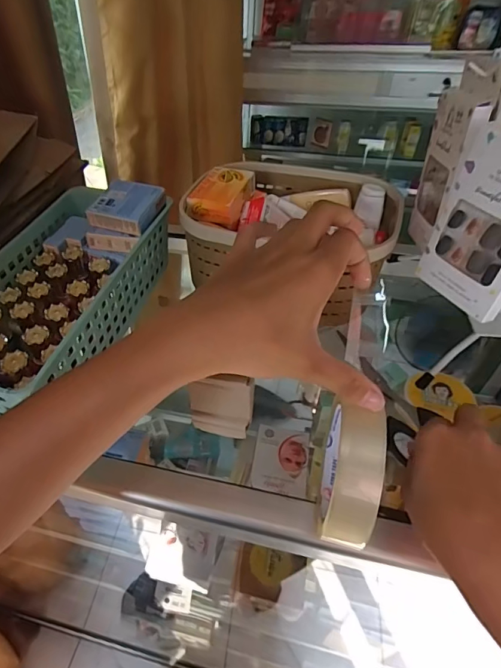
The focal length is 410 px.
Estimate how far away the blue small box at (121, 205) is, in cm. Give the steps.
Opposite edges: (86, 209), (161, 209)
Real size ≈ 8.0 cm
Size in the image = 161 - 86 = 75 px
Distance = focal length × real size / size in the image = 410 × 8.0 / 75 = 43.7 cm
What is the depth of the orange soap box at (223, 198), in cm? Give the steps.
Opposite edges: (185, 197), (241, 212)
Real size ≈ 6.4 cm
Size in the image = √((241 - 185)² + (212 - 197)²) = 58 px
Distance = focal length × real size / size in the image = 410 × 6.4 / 58 = 45.2 cm
